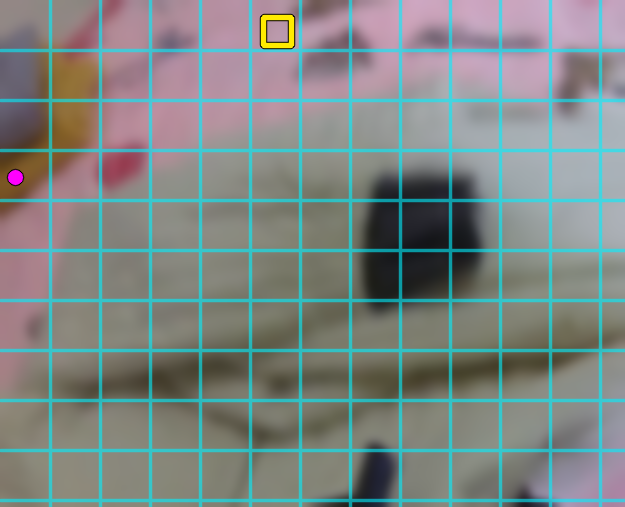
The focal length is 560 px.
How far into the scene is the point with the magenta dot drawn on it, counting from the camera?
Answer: 74.3 centimeters
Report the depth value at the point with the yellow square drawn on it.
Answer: 78.1 centimeters
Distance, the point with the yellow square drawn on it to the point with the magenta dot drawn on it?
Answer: 43.3 centimeters
